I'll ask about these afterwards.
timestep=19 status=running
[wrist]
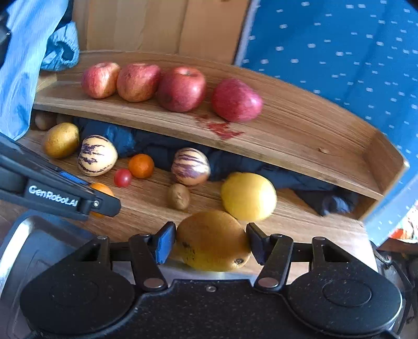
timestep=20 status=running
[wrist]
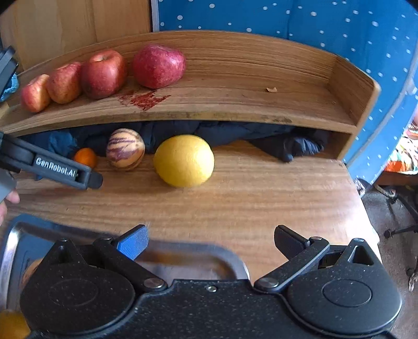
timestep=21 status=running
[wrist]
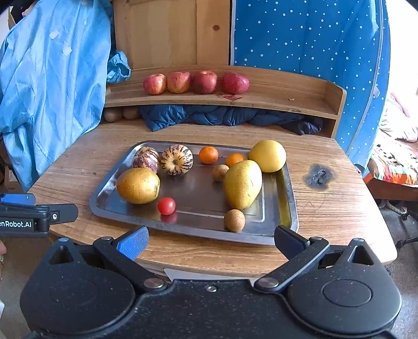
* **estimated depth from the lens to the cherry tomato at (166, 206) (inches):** 10.0
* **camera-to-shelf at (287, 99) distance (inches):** 17.8
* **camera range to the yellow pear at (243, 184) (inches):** 9.7
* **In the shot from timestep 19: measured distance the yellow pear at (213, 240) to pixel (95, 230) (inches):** 5.5
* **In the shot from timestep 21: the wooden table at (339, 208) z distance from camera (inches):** 10.4
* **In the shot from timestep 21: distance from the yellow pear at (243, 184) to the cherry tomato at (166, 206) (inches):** 4.1
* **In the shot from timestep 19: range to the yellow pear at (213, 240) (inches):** 4.7
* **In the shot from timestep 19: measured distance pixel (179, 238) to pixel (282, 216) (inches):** 6.5
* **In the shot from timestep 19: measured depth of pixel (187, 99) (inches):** 9.0
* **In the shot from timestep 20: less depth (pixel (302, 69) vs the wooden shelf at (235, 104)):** wooden shelf at (235, 104)
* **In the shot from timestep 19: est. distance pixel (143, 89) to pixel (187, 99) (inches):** 2.6
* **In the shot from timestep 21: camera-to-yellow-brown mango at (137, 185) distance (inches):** 9.7
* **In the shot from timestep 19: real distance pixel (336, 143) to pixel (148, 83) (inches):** 12.6
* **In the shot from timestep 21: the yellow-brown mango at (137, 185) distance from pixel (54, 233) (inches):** 6.7
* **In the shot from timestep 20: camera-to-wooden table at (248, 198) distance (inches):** 8.3
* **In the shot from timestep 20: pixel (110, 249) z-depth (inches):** 2.9
